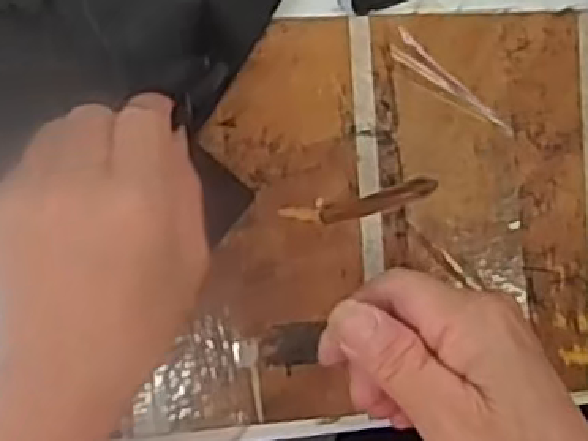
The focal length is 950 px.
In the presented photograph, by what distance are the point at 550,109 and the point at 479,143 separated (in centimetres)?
3.8

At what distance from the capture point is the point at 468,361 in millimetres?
315

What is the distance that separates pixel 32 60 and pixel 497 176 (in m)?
0.208

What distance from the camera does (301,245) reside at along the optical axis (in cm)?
42.5

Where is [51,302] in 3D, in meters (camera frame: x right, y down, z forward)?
(-0.079, 0.027, 0.324)

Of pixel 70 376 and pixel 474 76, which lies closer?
pixel 70 376

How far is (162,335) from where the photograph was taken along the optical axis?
34.2 centimetres

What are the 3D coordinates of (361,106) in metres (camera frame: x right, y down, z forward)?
(0.031, -0.051, 0.424)

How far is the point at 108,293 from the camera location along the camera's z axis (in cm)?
32.4

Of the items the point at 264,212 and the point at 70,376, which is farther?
the point at 264,212

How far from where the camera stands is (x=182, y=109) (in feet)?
1.210

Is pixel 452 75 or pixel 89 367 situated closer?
pixel 89 367

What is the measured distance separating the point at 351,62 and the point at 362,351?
0.151 metres

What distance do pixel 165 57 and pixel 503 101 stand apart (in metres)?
0.154

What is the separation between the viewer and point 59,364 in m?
0.326

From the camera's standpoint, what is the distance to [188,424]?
423 mm

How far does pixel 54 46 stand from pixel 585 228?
0.819 ft

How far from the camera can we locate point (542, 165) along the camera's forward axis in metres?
0.430

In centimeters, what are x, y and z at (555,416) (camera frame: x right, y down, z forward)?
(8.8, 6.6, 31.4)

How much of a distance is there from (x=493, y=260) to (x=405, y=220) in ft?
0.149

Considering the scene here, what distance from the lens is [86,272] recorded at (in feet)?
1.056
